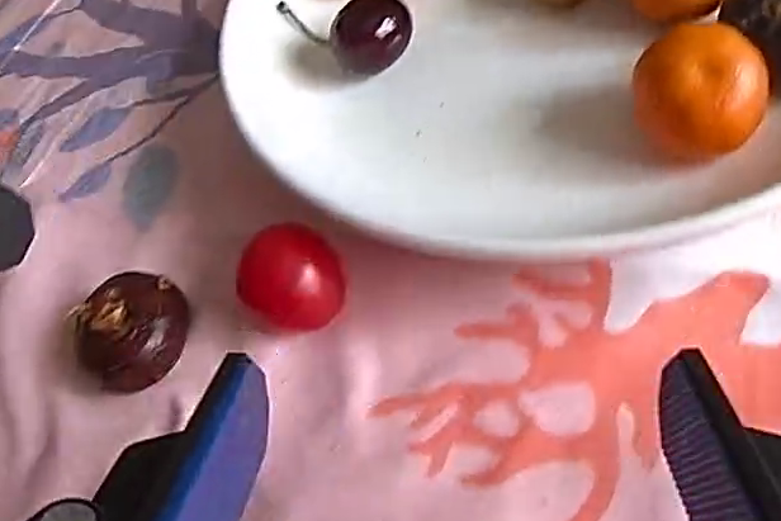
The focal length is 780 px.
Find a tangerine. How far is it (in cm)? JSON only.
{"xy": [701, 81], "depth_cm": 20.0}
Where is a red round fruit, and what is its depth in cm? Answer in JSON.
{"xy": [292, 276], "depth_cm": 21.0}
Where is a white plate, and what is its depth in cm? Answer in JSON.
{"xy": [503, 145], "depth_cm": 24.1}
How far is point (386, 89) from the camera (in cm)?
26.9
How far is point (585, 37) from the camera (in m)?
0.263
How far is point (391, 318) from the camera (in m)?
0.219
